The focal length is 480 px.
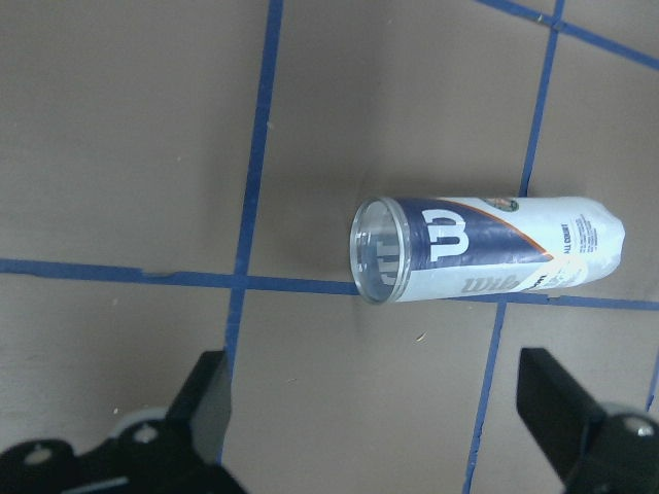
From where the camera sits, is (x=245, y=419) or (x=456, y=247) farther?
(x=245, y=419)

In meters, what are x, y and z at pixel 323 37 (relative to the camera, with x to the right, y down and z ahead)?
(-0.010, -0.145, 0.337)

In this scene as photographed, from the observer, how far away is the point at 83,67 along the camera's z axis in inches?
11.18

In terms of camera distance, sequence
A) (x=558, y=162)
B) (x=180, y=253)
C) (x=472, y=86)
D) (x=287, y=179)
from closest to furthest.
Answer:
1. (x=180, y=253)
2. (x=287, y=179)
3. (x=472, y=86)
4. (x=558, y=162)

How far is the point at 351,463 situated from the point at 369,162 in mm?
246

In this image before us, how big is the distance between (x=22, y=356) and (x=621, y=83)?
1.757 ft

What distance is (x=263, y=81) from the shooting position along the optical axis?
1.066 feet

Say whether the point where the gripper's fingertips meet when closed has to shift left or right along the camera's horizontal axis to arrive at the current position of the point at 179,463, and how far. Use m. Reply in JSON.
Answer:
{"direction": "left", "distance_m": 0.041}

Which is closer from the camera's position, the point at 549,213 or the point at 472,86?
the point at 549,213

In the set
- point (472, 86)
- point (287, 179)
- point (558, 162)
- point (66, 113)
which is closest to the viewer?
point (66, 113)

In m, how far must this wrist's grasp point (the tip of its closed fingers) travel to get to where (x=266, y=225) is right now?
0.198

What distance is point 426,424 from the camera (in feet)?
1.384

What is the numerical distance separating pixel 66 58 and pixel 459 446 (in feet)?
1.410

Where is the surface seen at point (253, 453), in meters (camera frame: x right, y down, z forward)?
(-0.063, 0.156, 0.361)

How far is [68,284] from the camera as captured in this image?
0.297 metres

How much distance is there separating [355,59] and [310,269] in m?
0.156

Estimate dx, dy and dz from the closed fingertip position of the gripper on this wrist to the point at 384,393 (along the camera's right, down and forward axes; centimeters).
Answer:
(2.7, 8.5, 24.1)

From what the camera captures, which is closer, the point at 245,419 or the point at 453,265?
the point at 453,265

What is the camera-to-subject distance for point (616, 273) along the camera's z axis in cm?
49.0

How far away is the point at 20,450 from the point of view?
93mm

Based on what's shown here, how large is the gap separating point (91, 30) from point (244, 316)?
0.204 metres

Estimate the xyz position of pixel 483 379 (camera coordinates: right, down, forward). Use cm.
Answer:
(13.3, 12.3, 44.0)

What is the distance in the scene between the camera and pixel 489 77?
0.395 m

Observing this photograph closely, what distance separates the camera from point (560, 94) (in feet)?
1.400

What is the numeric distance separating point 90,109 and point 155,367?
17.0cm

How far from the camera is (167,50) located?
0.300 meters

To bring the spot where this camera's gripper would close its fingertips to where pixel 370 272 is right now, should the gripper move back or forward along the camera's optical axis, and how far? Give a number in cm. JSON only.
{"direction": "forward", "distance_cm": 19.3}
